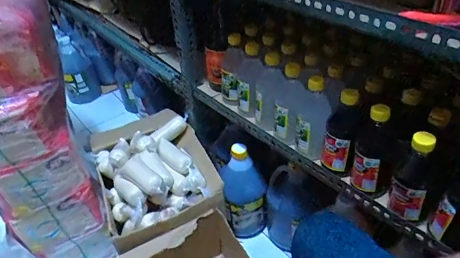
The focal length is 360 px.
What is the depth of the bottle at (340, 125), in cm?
66.2
